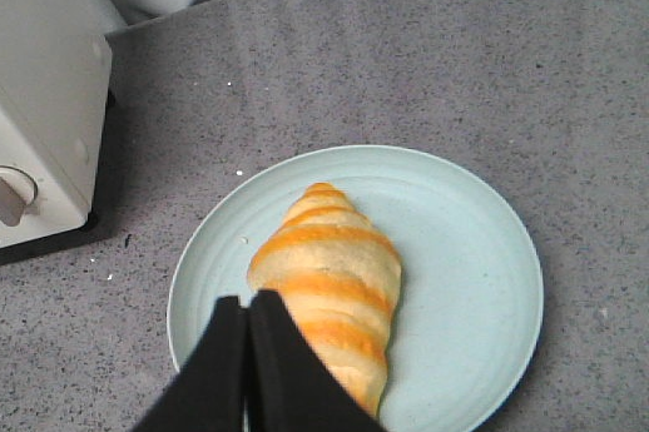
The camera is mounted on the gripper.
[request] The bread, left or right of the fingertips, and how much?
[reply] 1.7 inches to the right.
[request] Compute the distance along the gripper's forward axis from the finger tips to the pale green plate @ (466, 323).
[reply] 6.7 inches.
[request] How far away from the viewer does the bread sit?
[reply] 12.4 inches.
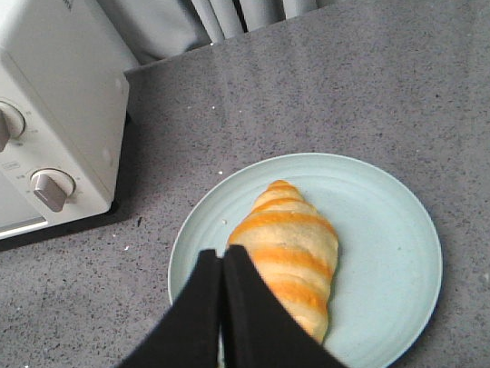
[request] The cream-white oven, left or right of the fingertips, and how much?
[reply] 5.8 inches to the left.
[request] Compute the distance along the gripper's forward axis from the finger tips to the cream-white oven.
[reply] 9.9 inches.
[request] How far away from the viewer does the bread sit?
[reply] 12.5 inches.
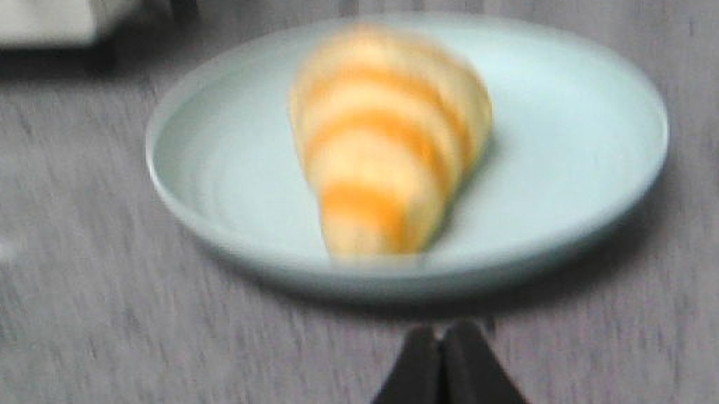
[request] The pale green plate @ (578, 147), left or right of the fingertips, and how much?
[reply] 2.3 inches to the right.
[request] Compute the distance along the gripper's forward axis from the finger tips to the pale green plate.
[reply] 7.2 inches.
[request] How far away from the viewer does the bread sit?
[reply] 9.6 inches.
